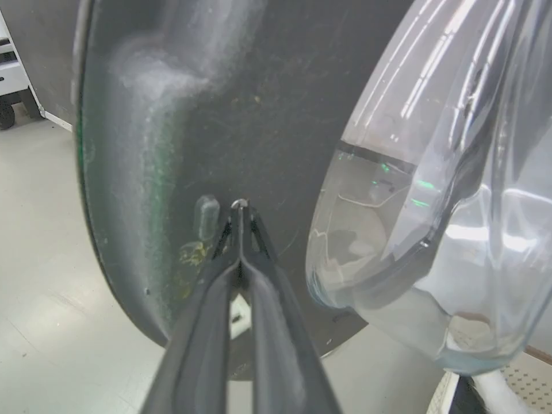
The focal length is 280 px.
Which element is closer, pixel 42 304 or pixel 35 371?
pixel 35 371

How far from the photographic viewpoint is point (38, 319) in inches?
23.76

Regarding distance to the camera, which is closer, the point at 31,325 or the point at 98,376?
the point at 98,376

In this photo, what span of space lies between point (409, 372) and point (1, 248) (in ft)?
3.701

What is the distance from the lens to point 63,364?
535 millimetres

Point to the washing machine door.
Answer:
[227,115]

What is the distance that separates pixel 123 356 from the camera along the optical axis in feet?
1.820

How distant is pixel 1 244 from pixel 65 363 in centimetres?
53.1

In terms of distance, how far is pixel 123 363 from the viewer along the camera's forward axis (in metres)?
0.546

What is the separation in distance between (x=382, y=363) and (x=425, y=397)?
0.272 ft

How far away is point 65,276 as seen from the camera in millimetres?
701

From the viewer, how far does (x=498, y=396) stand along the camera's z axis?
404mm

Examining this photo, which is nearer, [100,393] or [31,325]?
[100,393]

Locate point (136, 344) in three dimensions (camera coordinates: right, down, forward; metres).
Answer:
(-0.298, 0.295, 0.574)

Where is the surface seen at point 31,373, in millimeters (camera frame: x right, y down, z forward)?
(-500, 344, 516)

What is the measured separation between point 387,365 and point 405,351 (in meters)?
0.048

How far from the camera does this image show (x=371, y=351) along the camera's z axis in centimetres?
57.7

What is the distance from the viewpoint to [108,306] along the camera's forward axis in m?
0.638
